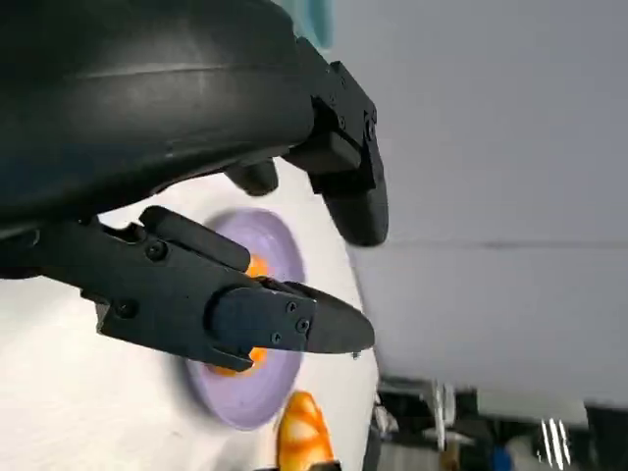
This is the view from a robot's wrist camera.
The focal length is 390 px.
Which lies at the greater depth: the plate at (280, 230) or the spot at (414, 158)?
spot at (414, 158)

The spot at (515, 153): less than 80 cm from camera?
Yes

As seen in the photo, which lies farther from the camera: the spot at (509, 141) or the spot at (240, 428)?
spot at (509, 141)

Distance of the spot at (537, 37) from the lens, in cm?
38.4

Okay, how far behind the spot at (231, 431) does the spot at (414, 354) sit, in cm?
44.4

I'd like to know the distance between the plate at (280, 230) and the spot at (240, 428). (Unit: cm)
18.3

